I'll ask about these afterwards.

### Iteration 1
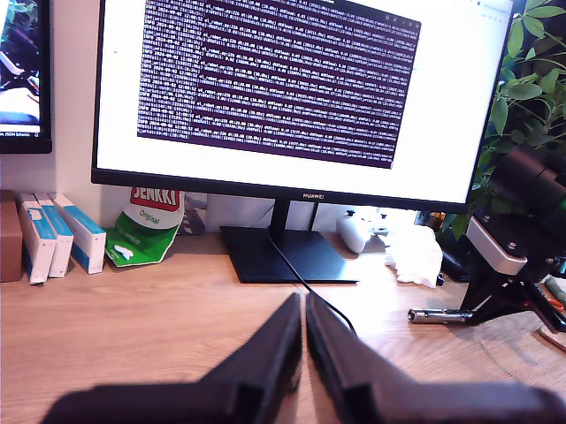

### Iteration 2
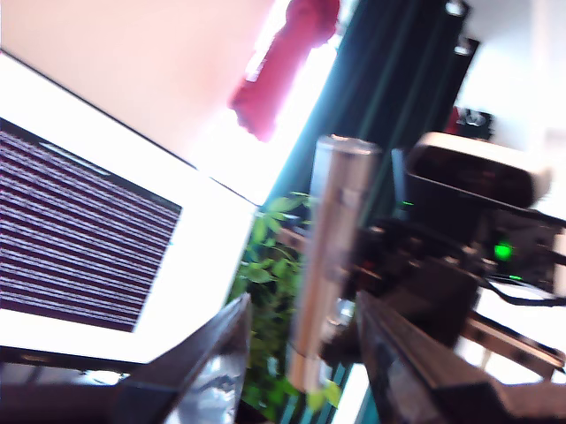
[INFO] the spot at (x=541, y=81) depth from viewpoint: 63.3 inches
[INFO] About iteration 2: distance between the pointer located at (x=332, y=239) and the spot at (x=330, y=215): 0.4 inches
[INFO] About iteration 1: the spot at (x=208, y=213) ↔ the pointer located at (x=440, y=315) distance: 15.3 inches
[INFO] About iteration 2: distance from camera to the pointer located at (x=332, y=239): 5.1 inches
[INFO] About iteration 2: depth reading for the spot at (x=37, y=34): 18.8 inches
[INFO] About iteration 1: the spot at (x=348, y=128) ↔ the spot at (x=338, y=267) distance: 8.4 inches
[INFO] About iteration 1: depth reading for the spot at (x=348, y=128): 21.6 inches
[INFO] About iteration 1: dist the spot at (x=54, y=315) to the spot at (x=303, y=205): 17.2 inches
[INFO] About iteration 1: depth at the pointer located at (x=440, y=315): 20.5 inches
